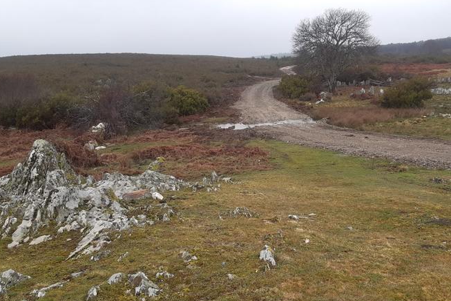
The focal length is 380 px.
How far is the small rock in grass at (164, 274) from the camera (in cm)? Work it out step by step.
Endpoints: (155, 274), (173, 275)
Actual size: about 36.0 cm
Apparent size = sqrt((173 - 155)^2 + (275 - 274)^2) = 18 px
Depth = focal length * actual size / apparent size = 380 * 36.0 / 18 = 760.0 cm
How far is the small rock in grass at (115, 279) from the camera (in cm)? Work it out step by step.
Endpoints: (106, 282), (126, 275)
Actual size: about 39.6 cm
Apparent size = sqrt((126 - 106)^2 + (282 - 275)^2) = 21 px
Depth = focal length * actual size / apparent size = 380 * 39.6 / 21 = 716.6 cm
